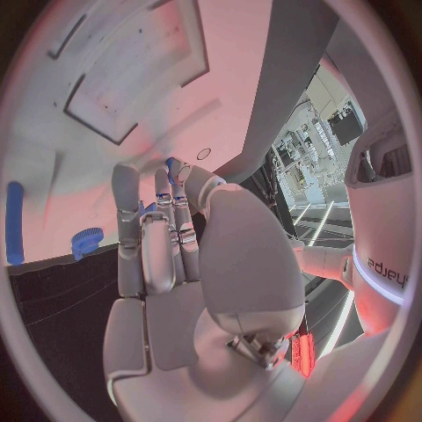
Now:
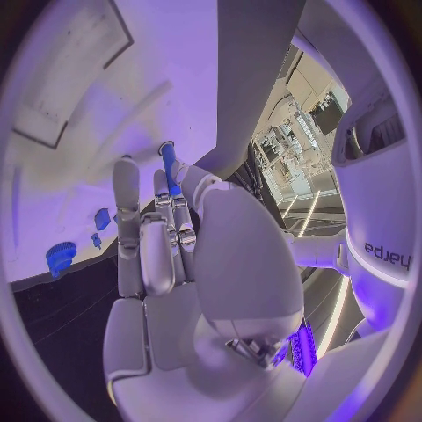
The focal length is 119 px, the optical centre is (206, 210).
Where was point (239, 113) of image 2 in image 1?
[265, 125]
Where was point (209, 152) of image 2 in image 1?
[235, 157]
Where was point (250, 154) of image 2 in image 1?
[267, 159]
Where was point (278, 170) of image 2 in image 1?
[292, 175]
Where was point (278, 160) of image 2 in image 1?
[293, 165]
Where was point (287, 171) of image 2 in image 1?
[302, 178]
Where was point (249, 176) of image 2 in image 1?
[265, 180]
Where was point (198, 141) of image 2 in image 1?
[228, 148]
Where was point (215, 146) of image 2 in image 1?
[241, 152]
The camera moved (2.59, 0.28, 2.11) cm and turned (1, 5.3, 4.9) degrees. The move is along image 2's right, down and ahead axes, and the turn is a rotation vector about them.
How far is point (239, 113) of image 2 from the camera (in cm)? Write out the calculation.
Match in image 1: (265, 125)
Lens distortion: too large to triangulate
Depth ≈ 18.5 cm
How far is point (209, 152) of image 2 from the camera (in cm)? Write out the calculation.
Match in image 1: (235, 157)
Lens distortion: too large to triangulate
Depth ≈ 24.1 cm
